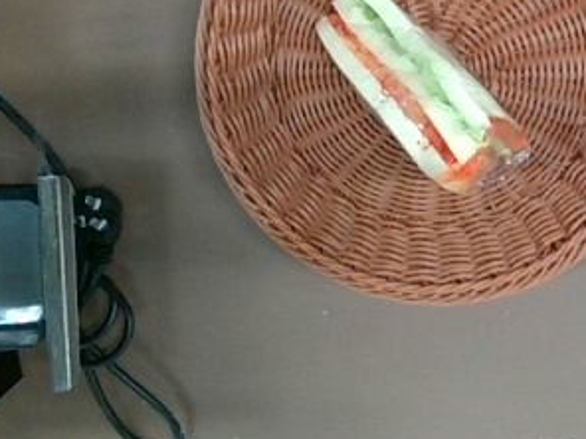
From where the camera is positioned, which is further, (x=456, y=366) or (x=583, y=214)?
(x=456, y=366)

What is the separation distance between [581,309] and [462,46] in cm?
21.1

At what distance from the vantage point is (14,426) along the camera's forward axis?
68.3 centimetres

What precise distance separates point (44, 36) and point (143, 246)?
6.47 inches

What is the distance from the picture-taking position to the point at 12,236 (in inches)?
20.82

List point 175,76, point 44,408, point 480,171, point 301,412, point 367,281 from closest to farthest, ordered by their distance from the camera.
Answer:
point 480,171 < point 367,281 < point 175,76 < point 301,412 < point 44,408

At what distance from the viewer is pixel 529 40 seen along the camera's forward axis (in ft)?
1.537

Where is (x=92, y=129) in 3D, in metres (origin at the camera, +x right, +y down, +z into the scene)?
(-0.141, -0.065, 0.576)

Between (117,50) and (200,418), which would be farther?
(200,418)

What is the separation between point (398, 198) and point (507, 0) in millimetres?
151

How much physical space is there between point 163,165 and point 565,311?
1.012 ft

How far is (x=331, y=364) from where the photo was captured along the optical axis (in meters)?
0.597

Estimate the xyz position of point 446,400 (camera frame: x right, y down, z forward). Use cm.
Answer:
(11.7, 13.8, 58.5)

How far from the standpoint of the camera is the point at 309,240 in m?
0.510

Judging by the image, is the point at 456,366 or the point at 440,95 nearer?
the point at 440,95

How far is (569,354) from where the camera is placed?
1.802 ft

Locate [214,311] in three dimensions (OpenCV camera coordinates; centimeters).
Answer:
(-5.6, 6.9, 60.5)

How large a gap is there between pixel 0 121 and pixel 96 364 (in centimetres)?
19.2

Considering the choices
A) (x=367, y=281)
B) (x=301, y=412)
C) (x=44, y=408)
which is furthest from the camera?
(x=44, y=408)

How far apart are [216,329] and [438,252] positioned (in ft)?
0.625

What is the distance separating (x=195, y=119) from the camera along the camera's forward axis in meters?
0.555

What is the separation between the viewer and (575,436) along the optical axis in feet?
1.871

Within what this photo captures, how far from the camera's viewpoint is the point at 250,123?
510mm
